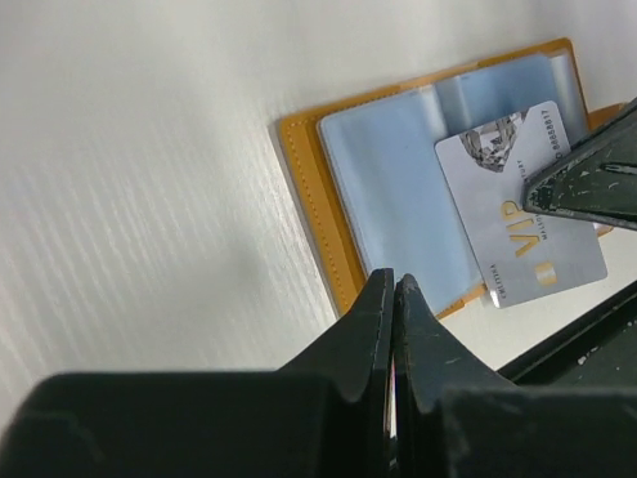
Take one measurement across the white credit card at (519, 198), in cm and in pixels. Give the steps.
Actual size ≈ 8.4 cm
Endpoints: (494, 121), (551, 293)
Size in the image = √((551 - 494)² + (293 - 121)²) = 181 px
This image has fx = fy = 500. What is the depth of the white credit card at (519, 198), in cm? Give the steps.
Distance = focal length · actual size / size in the image = 500 · 8.4 / 181 = 23.2 cm
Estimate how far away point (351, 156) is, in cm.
19.5
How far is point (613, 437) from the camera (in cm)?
3.1
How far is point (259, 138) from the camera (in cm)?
18.6
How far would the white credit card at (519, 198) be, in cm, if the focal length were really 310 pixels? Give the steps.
Distance = focal length · actual size / size in the image = 310 · 8.4 / 181 = 14.4 cm
